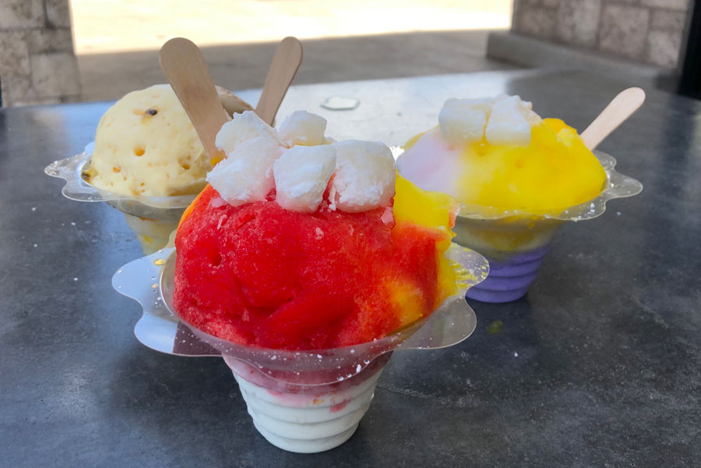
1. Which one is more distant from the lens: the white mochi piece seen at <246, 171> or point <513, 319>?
Point <513, 319>.
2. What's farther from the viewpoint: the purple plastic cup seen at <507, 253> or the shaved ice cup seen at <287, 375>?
The purple plastic cup.
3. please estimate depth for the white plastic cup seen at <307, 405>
0.397 m.
